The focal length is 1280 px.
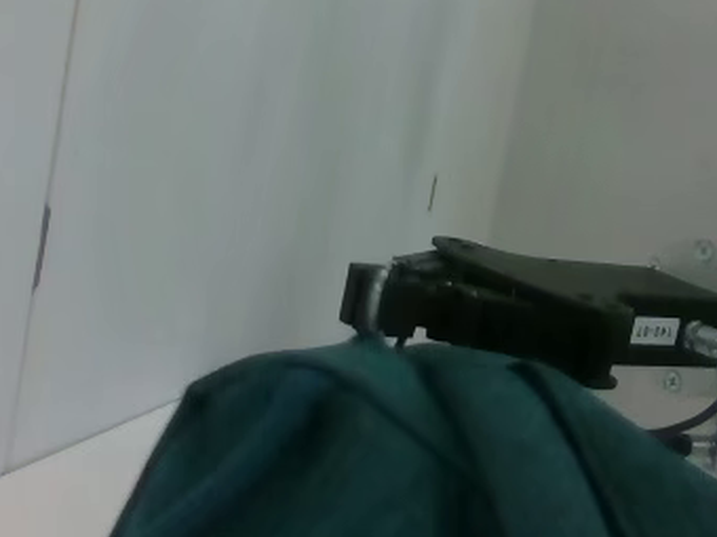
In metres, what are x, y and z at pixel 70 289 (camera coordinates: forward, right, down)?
(0.723, -0.162, 0.012)

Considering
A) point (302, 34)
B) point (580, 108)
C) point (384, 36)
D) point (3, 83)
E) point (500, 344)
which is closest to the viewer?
point (500, 344)

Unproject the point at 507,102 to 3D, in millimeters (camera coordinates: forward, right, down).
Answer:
(1749, 203, -228)

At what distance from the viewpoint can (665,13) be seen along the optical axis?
5.815ft

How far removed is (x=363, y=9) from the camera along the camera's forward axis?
108.4 cm

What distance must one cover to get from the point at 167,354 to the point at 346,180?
0.330m

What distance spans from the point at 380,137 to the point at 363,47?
0.127 metres

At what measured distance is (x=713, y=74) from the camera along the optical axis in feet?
5.789

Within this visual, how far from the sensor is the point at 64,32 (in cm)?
65.8

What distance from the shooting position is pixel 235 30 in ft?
2.792

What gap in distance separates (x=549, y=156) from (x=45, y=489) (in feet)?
4.113

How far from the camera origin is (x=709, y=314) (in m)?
0.439

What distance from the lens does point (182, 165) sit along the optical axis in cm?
82.1

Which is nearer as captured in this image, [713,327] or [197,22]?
[713,327]

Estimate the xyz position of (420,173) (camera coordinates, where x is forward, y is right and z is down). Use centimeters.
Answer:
(137.4, 6.7, -10.2)

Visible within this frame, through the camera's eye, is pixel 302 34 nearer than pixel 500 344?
No

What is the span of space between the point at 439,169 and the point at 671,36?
515 millimetres

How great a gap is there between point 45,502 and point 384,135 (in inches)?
24.56

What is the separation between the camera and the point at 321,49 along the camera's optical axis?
101.2cm

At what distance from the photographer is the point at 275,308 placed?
3.421 feet

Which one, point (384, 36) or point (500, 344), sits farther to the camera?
point (384, 36)

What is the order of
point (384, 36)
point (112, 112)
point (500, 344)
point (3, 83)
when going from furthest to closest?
point (384, 36), point (112, 112), point (3, 83), point (500, 344)

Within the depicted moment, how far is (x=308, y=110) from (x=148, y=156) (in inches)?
10.23
